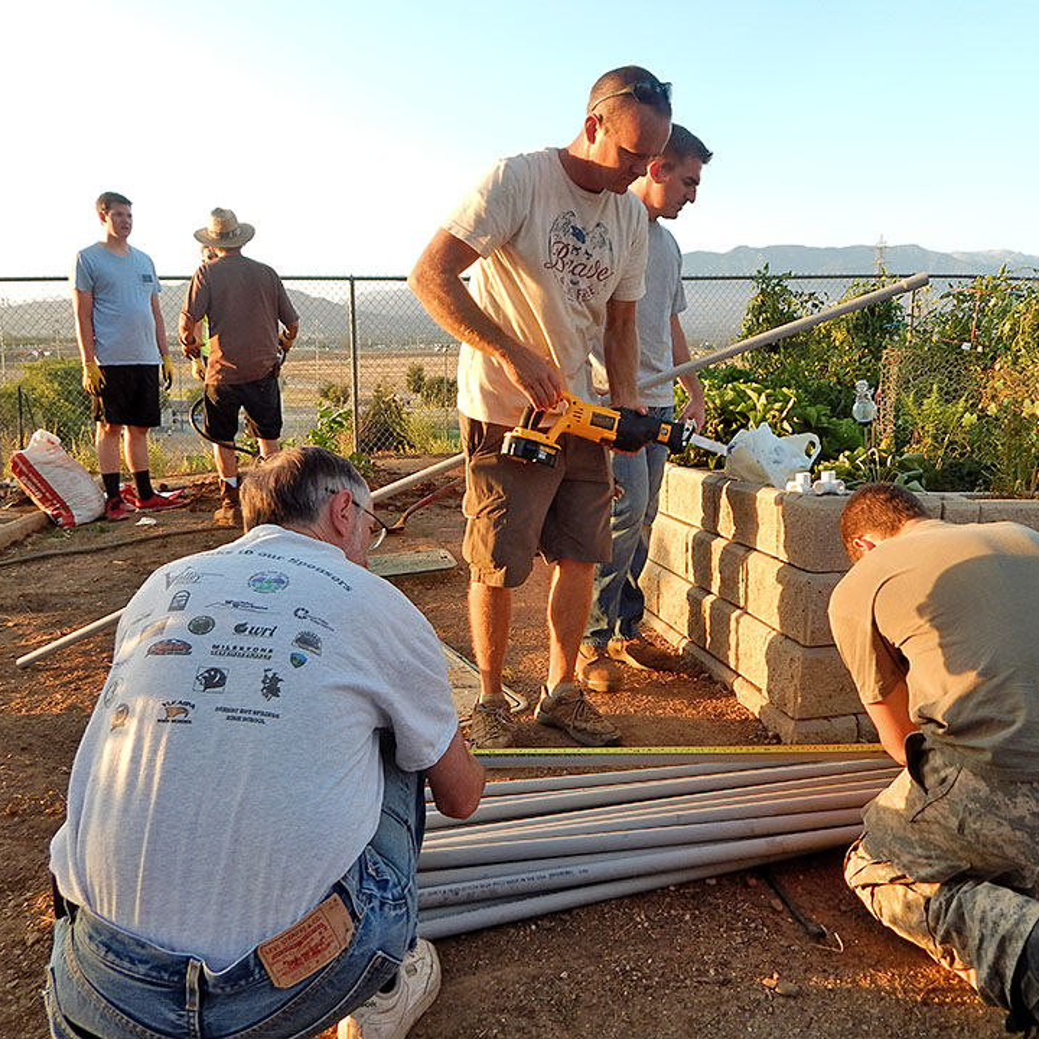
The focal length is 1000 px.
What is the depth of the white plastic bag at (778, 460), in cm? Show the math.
Edges: (728, 445), (812, 464)
Physical size ≈ 33.9 cm
Size in pixels = √((812 − 728)² + (464 − 445)²) = 86 px
Distance = focal length × physical size / size in pixels = 1000 × 33.9 / 86 = 394.2 cm
